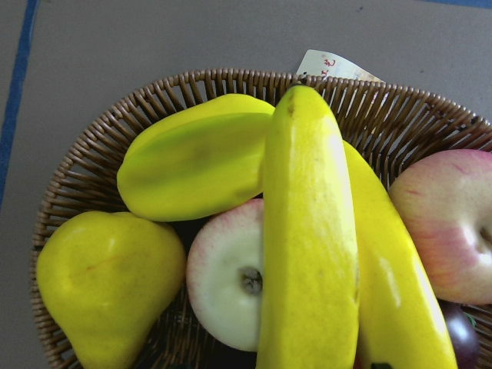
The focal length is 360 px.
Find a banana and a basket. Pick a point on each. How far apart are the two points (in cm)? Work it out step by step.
Banana: at (310, 303), depth ≈ 13.0 cm
Basket: at (397, 124), depth ≈ 22.8 cm
Difference in the image plane ≈ 10.9 cm
Depth difference = 22.8 − 13.0 = 9.8 cm
Straight-line distance = √(difference in the image plane² + depth difference²) = √(10.9² + 9.8²) = 14.7 cm
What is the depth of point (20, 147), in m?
0.254
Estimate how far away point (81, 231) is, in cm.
17.3
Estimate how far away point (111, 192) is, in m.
0.230
